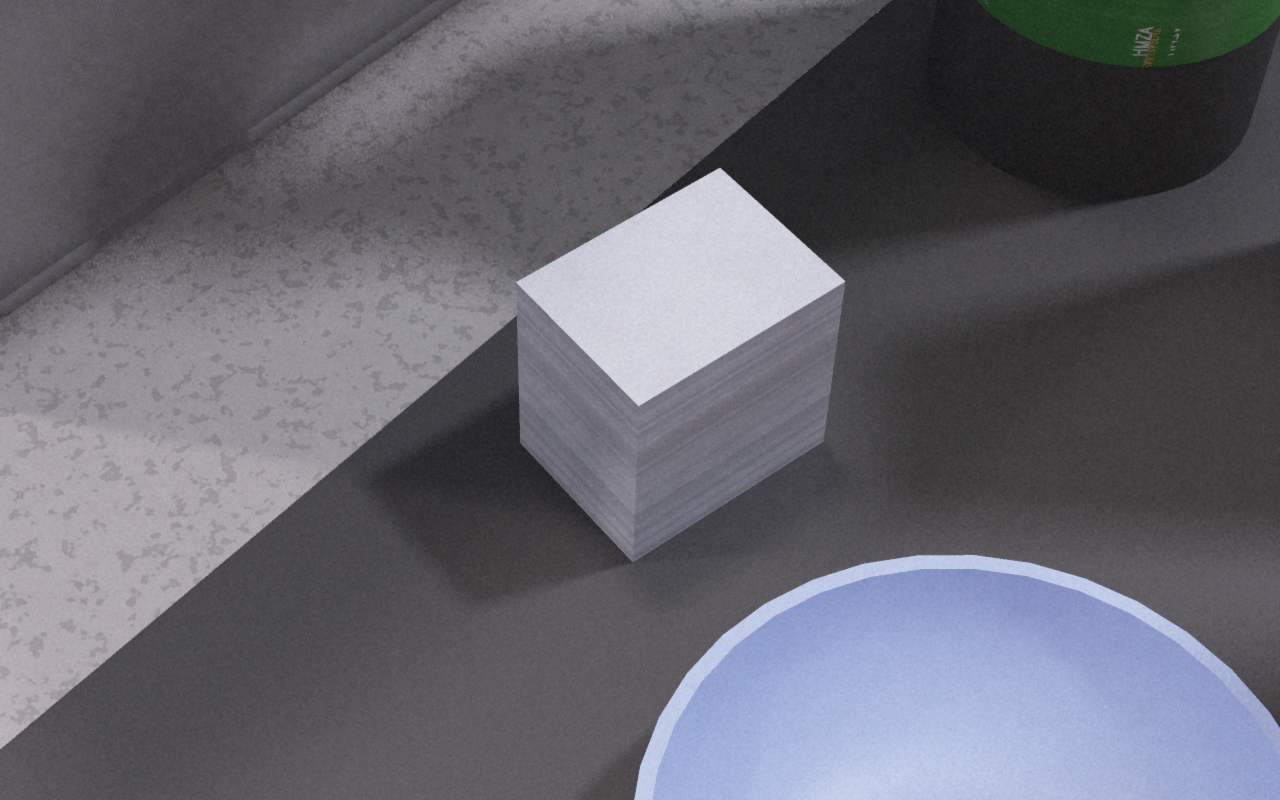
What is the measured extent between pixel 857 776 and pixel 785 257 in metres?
0.098

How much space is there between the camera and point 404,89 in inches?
21.45

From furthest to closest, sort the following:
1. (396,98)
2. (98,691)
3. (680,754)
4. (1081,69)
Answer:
(396,98)
(1081,69)
(98,691)
(680,754)

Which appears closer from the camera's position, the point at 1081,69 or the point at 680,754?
the point at 680,754

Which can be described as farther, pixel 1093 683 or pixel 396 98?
pixel 396 98

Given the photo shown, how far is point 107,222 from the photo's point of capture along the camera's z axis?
0.503 m

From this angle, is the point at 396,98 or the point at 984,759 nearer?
the point at 984,759

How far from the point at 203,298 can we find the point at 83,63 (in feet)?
0.305

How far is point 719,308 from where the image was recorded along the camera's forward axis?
0.441m

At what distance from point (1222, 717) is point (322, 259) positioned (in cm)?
21.4

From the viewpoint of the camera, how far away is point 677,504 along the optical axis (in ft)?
1.511

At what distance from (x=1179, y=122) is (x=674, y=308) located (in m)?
0.139

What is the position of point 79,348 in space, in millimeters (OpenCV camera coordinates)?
(-117, -11, 495)

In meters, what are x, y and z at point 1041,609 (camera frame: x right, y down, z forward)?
(0.073, 0.038, 0.429)

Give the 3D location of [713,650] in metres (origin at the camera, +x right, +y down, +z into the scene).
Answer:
(0.013, 0.044, 0.415)

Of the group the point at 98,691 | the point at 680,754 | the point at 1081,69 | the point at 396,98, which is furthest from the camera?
the point at 396,98

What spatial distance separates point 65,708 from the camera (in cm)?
44.1

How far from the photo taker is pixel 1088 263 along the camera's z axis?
517 mm

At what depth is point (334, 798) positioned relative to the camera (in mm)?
430

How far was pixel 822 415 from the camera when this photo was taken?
0.476 m

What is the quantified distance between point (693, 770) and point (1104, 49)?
184 millimetres

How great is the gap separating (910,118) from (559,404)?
0.440 ft

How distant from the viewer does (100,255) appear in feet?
1.676
